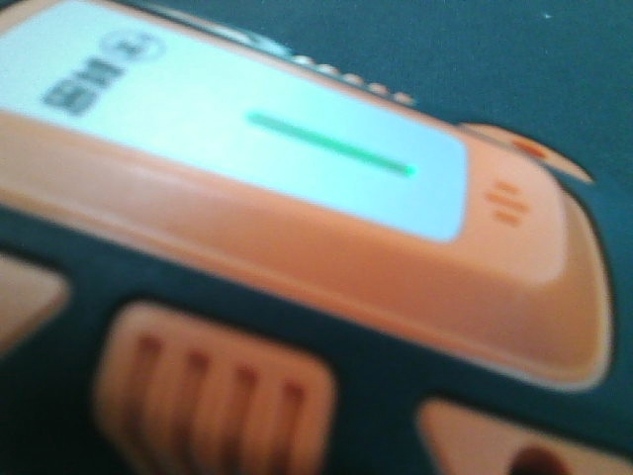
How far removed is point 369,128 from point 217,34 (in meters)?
0.028

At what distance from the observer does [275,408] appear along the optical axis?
46 millimetres

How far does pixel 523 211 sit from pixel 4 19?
0.236ft

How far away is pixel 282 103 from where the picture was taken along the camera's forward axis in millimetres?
65

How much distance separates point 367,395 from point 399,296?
0.010 m

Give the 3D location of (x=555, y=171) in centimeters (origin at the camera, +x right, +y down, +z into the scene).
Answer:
(3.7, -0.8, 7.7)

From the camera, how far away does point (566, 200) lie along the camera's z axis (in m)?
0.069

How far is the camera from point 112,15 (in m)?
0.069

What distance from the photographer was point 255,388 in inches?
1.83

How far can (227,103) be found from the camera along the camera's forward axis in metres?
0.062

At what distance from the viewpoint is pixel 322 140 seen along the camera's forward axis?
6.3 centimetres

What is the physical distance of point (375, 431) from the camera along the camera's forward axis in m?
0.047

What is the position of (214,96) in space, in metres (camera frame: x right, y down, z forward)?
(-0.013, -0.016, 0.062)

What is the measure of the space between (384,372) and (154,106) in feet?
0.130

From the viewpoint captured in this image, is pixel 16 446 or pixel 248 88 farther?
pixel 248 88

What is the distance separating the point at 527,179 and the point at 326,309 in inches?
1.45

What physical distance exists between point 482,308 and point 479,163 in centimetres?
2.3

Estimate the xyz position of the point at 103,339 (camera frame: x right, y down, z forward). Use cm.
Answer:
(-2.0, 1.1, 4.6)

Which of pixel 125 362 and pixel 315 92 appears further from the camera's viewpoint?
pixel 315 92

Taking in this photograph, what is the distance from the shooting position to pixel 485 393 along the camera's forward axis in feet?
0.164
